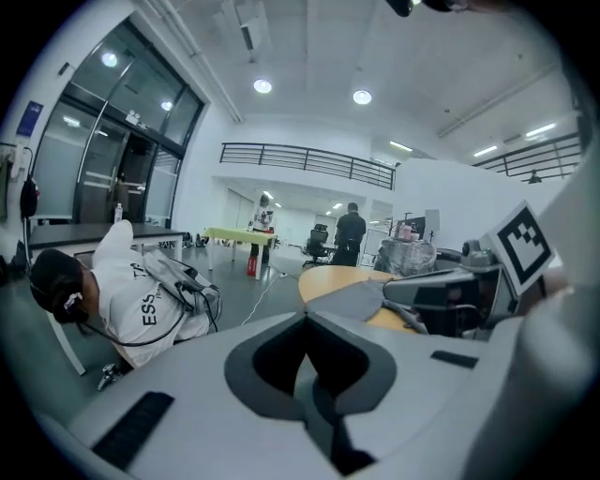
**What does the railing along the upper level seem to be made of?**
The railing seems to be made of dark metal.

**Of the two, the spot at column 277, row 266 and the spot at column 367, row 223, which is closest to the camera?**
spot at column 277, row 266

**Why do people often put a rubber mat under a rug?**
It helps keep the rug from slipping on a smooth floor.

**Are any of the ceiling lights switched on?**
Yes, several are lit.

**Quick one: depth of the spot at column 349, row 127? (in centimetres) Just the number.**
409

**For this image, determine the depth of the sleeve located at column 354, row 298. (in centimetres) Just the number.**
48

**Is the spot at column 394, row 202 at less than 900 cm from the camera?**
Yes

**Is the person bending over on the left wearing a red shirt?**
No, that person is wearing a white shirt with dark lettering.

